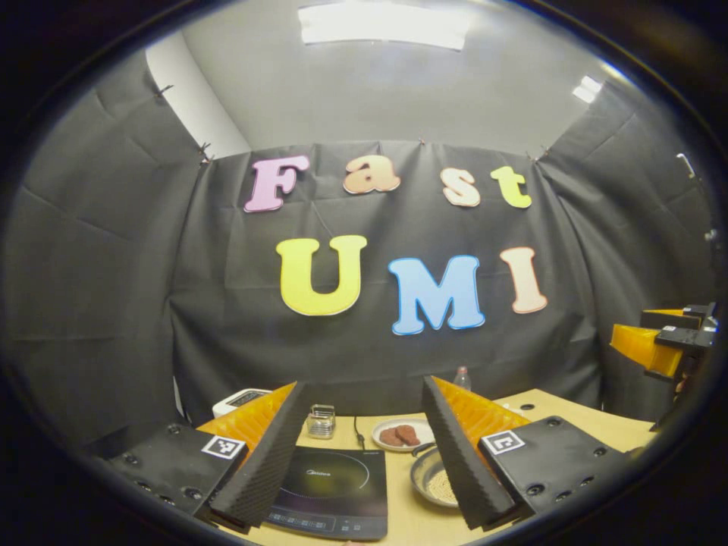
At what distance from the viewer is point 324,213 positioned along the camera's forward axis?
3.382ft

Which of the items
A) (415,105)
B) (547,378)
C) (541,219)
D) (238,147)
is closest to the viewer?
(547,378)

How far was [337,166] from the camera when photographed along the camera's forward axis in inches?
44.06

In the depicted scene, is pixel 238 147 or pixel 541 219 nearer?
pixel 541 219

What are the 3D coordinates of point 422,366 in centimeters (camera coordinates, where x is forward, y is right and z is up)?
(86.4, 23.2, -41.4)

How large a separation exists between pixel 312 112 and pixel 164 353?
266.0 cm

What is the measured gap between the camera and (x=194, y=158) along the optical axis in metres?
1.025

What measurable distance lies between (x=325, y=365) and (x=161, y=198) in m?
1.166

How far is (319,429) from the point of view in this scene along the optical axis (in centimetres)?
63.4

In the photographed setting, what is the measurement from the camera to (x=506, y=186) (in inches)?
43.33

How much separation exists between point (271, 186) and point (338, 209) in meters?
0.383

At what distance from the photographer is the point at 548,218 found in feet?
3.422

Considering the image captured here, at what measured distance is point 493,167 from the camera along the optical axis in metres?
1.145

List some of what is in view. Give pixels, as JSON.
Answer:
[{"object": "black induction cooktop", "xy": [327, 490]}, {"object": "pot", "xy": [432, 479]}]

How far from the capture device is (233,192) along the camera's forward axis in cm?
105.2

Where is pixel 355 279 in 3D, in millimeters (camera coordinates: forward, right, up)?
(941, -34, -28)

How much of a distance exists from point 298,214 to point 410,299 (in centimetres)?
63.6

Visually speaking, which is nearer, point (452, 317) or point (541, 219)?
point (452, 317)
